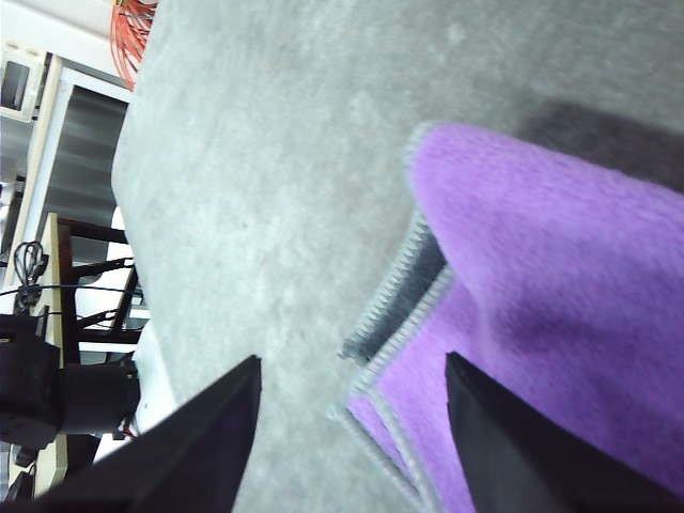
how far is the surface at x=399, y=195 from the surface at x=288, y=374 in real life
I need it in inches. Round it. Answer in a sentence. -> The distance separating the surface at x=288, y=374 and the surface at x=399, y=195 is roughly 4 inches.
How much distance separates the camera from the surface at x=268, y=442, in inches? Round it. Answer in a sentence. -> From the viewpoint of this photo, the surface at x=268, y=442 is 10 inches away.
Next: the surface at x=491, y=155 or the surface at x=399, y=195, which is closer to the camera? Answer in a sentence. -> The surface at x=491, y=155 and the surface at x=399, y=195 differ in depth, and the closer of them is the surface at x=491, y=155.
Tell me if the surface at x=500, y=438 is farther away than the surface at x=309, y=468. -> no
